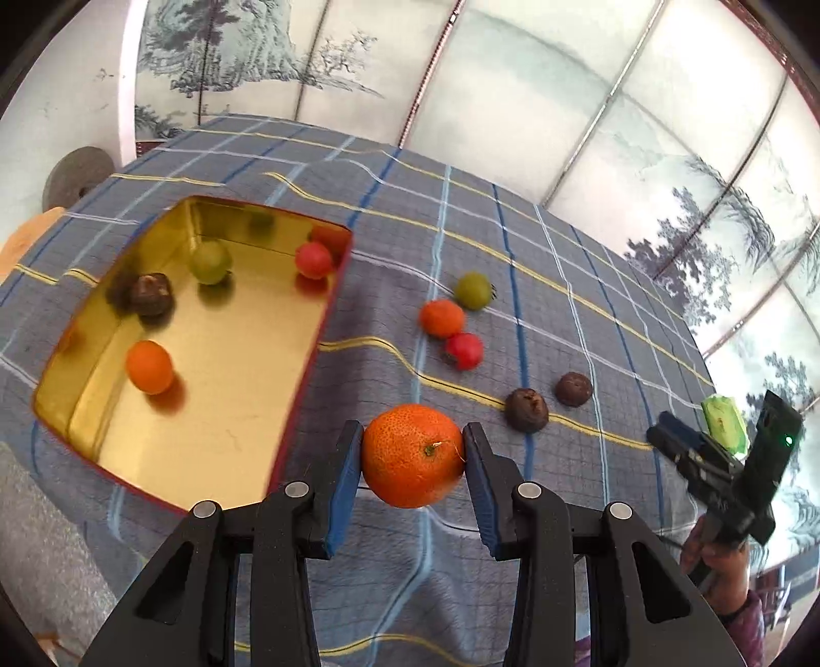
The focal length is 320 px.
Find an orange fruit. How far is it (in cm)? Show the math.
Pixel: (442, 318)
Endpoints: (420, 326), (464, 311)
Apparent size = sqrt((464 - 420)^2 + (326 - 311)^2) = 46 px
Actual size: about 3.9 cm
Depth = focal length * actual size / apparent size = 320 * 3.9 / 46 = 27.1 cm
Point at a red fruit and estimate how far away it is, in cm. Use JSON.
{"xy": [314, 260], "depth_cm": 25.0}
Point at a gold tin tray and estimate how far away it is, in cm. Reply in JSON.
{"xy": [231, 421], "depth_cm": 17.7}
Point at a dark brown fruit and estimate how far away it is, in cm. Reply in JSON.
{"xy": [150, 294], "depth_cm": 17.7}
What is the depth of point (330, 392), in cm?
20.5
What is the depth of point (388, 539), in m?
0.13
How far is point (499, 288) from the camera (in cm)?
35.4
